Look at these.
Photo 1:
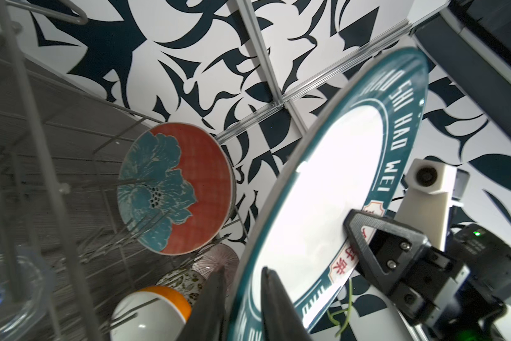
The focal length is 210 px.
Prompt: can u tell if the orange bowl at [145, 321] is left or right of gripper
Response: left

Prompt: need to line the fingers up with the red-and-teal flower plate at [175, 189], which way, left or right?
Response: left

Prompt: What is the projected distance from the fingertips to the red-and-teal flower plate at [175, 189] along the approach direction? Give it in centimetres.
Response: 25.6

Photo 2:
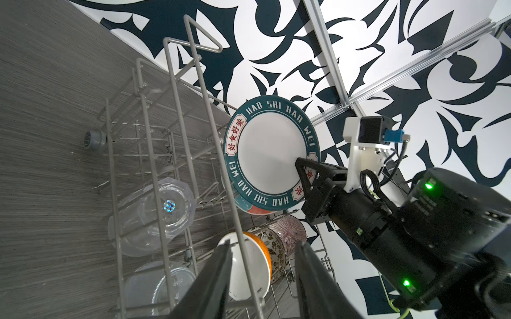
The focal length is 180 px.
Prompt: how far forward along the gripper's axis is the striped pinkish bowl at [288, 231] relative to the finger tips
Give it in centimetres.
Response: 27.5

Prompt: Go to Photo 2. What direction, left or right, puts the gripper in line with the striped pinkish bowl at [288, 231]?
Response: right

